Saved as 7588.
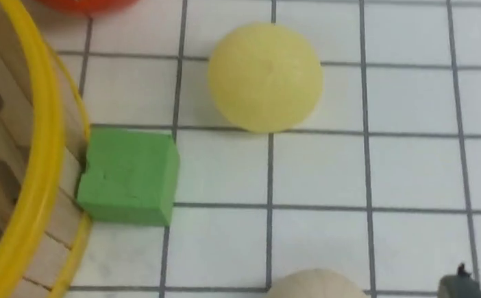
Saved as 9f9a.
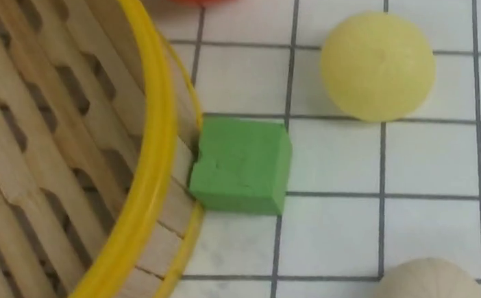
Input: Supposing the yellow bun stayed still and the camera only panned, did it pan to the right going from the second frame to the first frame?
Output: yes
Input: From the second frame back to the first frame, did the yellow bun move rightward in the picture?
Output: no
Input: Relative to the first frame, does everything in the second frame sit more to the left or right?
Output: right
